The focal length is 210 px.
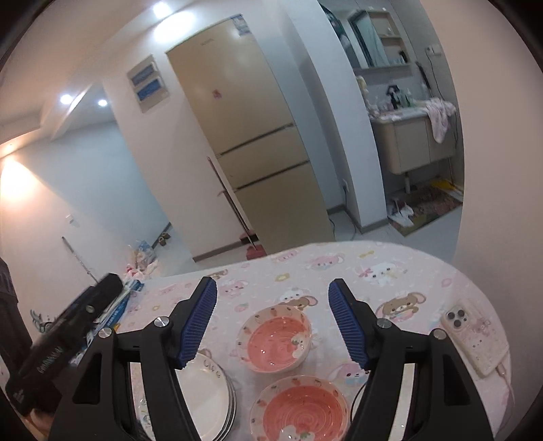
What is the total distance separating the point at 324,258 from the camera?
1.574 ft

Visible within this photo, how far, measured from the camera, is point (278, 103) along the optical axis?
105.1 centimetres

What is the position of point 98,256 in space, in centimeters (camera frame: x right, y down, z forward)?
(-224.3, 38.8, 200.9)

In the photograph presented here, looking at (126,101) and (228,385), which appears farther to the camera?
(126,101)

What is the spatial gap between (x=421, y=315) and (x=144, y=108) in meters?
2.200

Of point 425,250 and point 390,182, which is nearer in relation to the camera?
point 425,250

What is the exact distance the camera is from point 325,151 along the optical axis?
1689mm

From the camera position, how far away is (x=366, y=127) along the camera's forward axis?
3.803 feet

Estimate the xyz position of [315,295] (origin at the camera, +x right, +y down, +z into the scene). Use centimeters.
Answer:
(9.0, 13.9, 39.7)

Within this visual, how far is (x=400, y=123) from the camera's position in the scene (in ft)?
3.610

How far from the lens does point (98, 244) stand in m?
2.065

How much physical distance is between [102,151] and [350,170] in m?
3.470

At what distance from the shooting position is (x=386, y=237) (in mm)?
1408

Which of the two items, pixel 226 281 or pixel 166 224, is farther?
pixel 166 224

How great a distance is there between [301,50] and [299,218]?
3.906 feet

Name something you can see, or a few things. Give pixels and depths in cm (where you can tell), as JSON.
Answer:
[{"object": "phone", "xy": [475, 339]}, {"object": "worktop", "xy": [424, 271], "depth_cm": 31.8}]

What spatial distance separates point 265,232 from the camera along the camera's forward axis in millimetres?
1473

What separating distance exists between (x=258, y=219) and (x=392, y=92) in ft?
5.137
